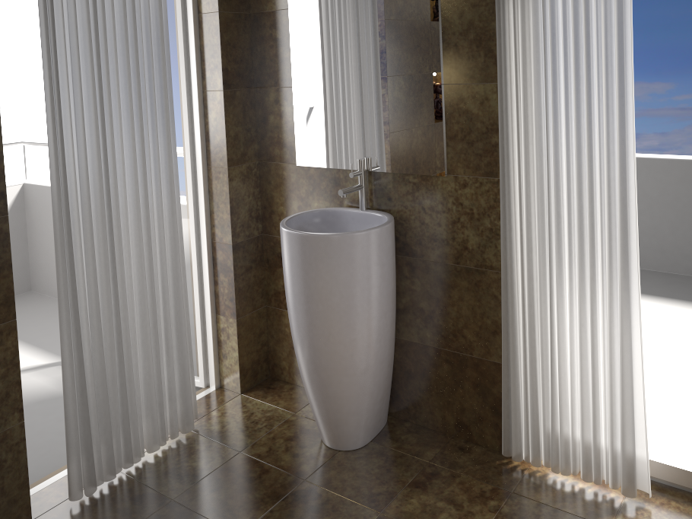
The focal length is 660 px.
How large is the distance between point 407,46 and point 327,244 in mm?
838

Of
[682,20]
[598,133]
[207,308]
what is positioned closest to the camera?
[598,133]

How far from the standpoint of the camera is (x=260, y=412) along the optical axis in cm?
317

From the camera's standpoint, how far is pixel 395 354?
2972mm

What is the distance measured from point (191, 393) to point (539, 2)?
6.92 ft

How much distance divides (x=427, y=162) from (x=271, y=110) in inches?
33.8

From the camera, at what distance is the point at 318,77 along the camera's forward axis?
2.81 metres

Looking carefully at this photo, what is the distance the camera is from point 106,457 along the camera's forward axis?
269cm

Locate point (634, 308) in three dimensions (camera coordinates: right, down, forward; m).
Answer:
(0.97, 0.16, 2.30)

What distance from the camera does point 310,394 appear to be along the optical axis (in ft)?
9.14

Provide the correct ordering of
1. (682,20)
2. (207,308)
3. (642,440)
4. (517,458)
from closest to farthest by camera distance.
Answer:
(642,440)
(517,458)
(207,308)
(682,20)

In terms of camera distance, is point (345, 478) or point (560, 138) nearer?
point (560, 138)

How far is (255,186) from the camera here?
125 inches

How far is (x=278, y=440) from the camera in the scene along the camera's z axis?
2.94m

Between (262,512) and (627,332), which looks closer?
(627,332)

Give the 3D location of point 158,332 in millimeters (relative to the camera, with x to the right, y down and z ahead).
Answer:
(-760, 284, 2824)

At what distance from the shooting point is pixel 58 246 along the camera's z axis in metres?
2.37

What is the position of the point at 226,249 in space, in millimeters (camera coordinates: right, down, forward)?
(-555, -52, 3148)

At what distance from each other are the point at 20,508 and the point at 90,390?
410mm

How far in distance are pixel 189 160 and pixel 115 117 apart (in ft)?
2.09

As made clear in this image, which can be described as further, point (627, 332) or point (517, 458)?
point (517, 458)

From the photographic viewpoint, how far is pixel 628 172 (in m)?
2.16

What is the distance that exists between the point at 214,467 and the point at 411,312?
964mm
